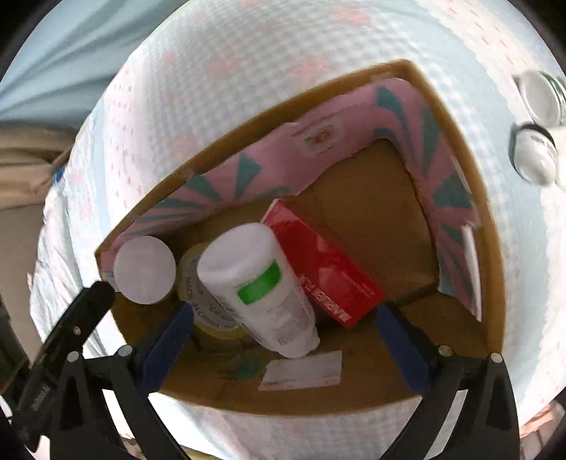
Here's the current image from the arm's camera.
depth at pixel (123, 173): 26.7 cm.
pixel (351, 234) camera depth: 16.7 cm.
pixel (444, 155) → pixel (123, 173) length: 38.7 cm.
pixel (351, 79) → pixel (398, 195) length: 10.3 cm.
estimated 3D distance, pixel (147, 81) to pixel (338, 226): 37.1 cm.
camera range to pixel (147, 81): 23.2 cm.
